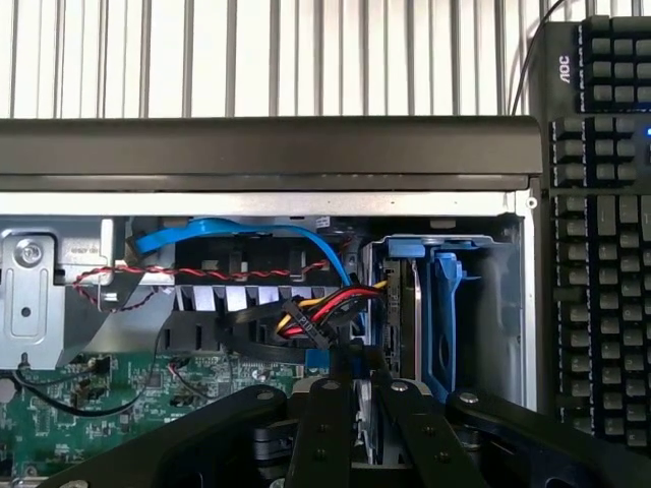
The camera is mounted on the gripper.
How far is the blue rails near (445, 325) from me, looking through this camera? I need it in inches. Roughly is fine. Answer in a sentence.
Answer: Measured from the camera, the blue rails near (445, 325) is 9 in away.
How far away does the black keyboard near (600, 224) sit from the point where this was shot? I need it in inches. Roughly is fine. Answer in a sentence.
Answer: Relative to the camera, the black keyboard near (600, 224) sits at a depth of 12 in.
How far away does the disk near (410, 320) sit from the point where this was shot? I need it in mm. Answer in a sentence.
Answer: Measured from the camera, the disk near (410, 320) is 194 mm away.
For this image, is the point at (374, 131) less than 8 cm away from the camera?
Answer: no
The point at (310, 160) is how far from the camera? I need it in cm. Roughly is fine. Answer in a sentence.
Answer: The point at (310, 160) sits 18 cm from the camera.
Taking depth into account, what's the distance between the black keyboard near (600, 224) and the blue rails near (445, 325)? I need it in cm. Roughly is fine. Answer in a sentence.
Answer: The 3D distance between the black keyboard near (600, 224) and the blue rails near (445, 325) comes to 19 cm.
